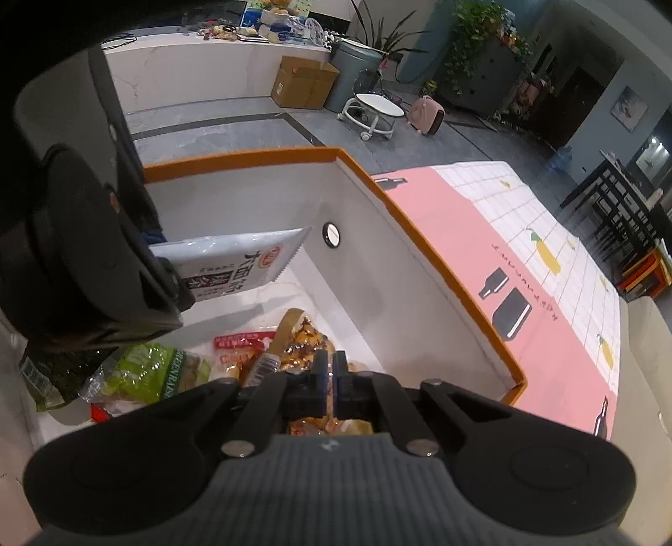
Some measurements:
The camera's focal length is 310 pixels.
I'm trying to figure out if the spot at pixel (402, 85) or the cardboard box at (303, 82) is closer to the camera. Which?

the cardboard box at (303, 82)

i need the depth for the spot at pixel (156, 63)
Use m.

0.883 m

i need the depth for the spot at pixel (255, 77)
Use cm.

124.1 cm

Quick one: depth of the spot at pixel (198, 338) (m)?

0.220 m

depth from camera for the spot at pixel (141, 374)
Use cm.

15.1 cm

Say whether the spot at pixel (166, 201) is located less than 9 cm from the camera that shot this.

no

